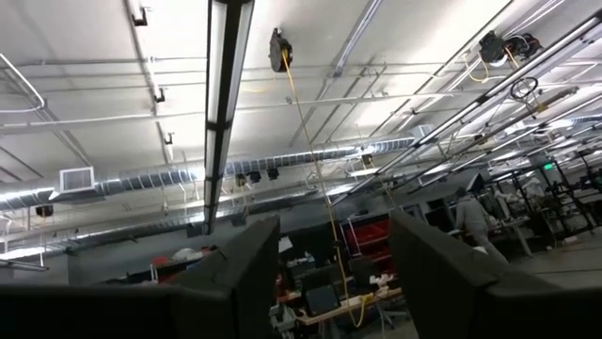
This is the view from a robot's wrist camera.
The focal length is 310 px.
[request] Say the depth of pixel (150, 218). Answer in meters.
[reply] ~4.408 meters
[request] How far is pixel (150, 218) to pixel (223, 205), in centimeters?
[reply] ~103.8 centimeters
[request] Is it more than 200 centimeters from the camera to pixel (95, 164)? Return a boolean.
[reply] true
